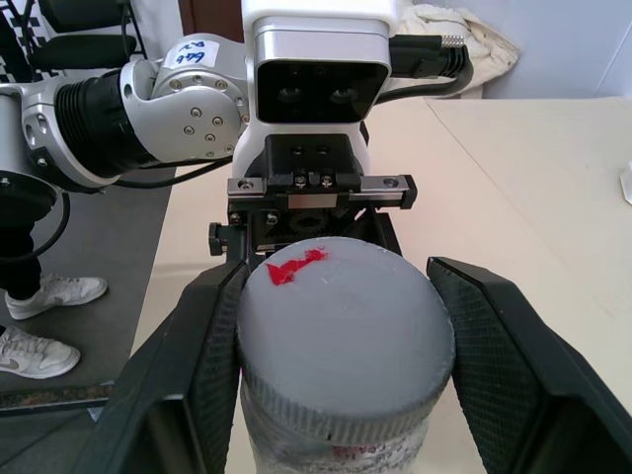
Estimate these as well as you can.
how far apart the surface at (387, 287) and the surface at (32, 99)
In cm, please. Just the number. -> 24
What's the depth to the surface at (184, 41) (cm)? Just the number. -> 22
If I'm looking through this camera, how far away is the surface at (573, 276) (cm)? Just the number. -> 38
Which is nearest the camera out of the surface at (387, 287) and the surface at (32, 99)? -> surface at (387, 287)
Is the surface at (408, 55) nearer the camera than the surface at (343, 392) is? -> no
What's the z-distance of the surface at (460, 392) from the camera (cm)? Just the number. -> 8
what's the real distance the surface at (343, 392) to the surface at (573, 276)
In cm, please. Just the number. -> 40
